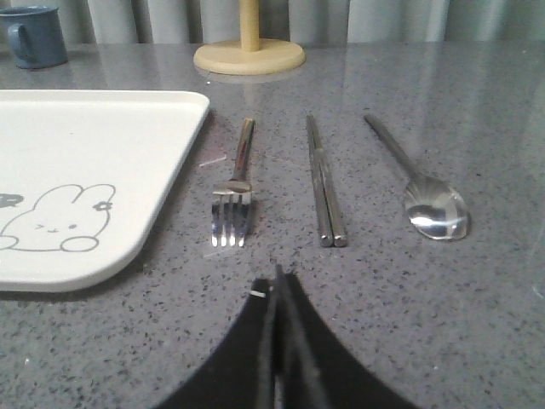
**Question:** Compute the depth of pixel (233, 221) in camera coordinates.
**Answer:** 23.8 cm.

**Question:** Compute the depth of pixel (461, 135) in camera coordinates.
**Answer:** 34.7 cm.

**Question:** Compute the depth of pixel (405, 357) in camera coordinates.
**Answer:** 17.0 cm.

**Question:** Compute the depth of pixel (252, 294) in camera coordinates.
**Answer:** 10.2 cm.

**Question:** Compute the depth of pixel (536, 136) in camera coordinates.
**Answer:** 34.2 cm.

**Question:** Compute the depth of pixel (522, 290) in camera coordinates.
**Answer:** 19.9 cm.

